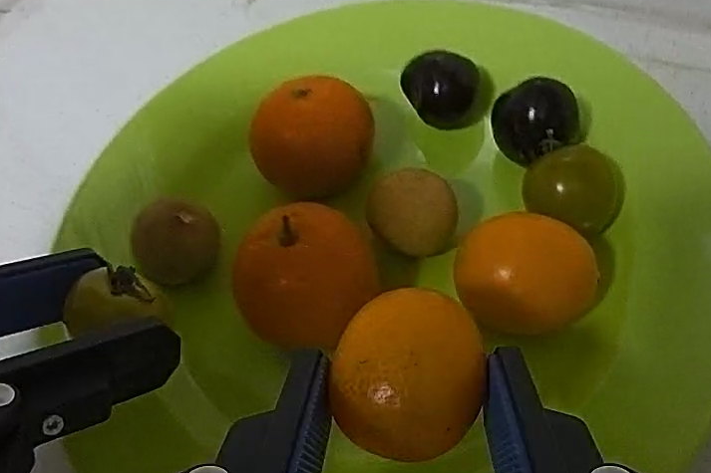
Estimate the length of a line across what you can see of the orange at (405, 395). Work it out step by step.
Actual size: about 3.4 cm
Edges: (401, 463), (413, 288)
Size in pixels = sqrt((413 - 401)^2 + (463 - 288)^2) = 175 px
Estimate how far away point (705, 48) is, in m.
0.24
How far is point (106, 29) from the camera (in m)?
0.31
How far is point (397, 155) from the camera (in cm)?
21.2
